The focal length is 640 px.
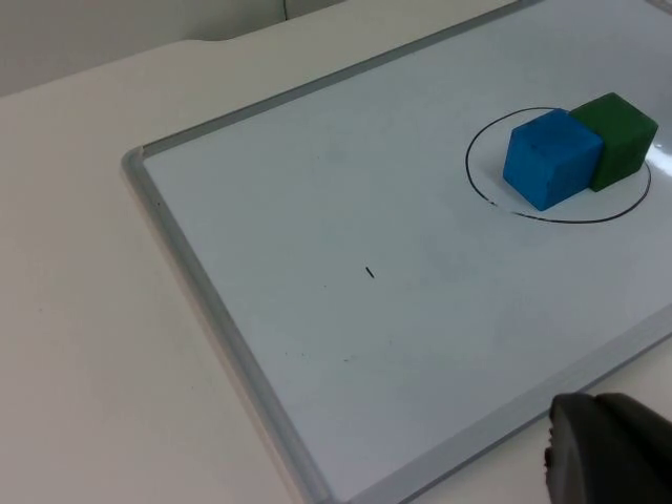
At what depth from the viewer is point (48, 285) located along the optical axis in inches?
19.58

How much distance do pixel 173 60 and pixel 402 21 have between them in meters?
0.254

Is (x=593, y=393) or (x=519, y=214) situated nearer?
(x=593, y=393)

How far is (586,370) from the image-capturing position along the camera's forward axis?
0.421m

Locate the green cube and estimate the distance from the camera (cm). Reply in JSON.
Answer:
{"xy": [622, 137], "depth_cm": 49.0}

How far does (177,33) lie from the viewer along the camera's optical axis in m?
0.720

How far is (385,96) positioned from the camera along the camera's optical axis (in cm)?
62.7

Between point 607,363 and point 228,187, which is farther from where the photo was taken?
point 228,187

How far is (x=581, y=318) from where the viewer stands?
446 mm

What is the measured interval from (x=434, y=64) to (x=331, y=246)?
0.860 ft

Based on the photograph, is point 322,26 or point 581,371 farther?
point 322,26

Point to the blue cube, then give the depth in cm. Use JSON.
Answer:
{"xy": [549, 159], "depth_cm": 47.9}

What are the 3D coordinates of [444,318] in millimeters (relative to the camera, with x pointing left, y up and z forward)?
(-73, -39, 453)

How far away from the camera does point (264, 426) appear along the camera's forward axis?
1.344 feet

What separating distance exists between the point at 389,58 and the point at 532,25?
161mm

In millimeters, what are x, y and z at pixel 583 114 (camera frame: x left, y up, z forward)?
(-189, 116, 506)

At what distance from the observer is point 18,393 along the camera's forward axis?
1.430 ft

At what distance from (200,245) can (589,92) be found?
1.267 ft

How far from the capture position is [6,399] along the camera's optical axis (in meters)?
0.433
